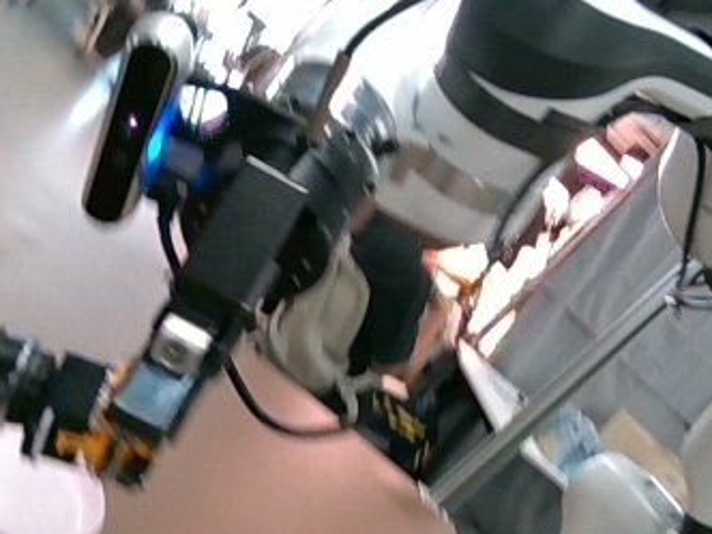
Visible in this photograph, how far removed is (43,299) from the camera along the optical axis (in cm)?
110.7

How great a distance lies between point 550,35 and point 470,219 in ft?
0.42

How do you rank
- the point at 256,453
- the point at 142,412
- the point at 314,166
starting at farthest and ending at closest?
1. the point at 256,453
2. the point at 314,166
3. the point at 142,412

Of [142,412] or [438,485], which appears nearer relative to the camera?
[142,412]

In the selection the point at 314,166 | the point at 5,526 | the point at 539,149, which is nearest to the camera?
the point at 314,166

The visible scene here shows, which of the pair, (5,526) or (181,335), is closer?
(181,335)

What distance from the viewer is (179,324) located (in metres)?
0.40

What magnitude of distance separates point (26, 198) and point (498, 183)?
1.01 meters

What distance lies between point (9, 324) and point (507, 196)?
0.71m

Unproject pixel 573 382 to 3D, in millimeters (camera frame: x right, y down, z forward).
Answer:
(422, 225, 1622)

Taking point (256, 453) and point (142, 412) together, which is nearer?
point (142, 412)

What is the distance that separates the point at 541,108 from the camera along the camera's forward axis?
463mm

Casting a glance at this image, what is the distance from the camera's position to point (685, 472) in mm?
838

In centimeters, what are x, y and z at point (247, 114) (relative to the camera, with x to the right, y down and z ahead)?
(-5.8, -8.1, 44.3)

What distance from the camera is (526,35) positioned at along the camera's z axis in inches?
17.55

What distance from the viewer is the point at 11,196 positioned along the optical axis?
1.28 metres

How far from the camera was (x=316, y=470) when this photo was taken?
4.475 feet

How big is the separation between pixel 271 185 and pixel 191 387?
4.19 inches

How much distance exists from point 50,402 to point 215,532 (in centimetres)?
62.3

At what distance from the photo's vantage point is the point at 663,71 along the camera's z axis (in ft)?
1.56

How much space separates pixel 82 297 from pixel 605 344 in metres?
0.98

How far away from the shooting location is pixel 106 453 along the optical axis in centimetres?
40.9

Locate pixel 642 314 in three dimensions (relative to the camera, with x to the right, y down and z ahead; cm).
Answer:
(54.9, 9.0, 159.9)
